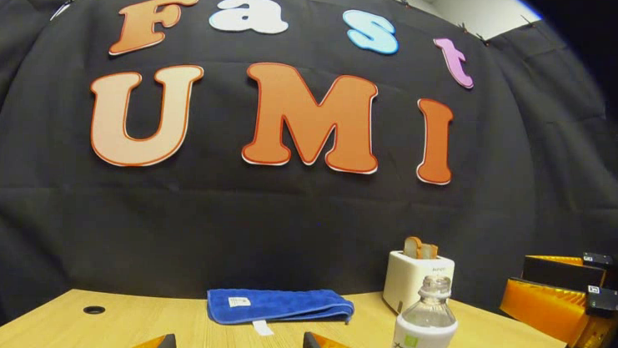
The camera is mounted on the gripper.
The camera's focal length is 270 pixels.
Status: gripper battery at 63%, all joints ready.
Guess how far the blue towel @ 278,306 is from the lens. Answer in millimetres. Number only.
Answer: 513
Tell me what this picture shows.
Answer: A light wooden table holds a folded blue cloth, a clear bottle and a white toaster-like object, in front of a black backdrop with large letters reading "Fast UMI".
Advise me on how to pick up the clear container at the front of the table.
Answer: Grip its sides gently, keeping it upright.
What's the spatial distance between the black cloth wall @ 220,230 and the spot at pixel 392,100? Answer in millimetres. Number only.
Answer: 611
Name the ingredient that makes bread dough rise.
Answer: Yeast
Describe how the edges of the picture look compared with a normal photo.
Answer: Curved, as if through a wide-angle lens.
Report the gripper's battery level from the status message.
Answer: 63%
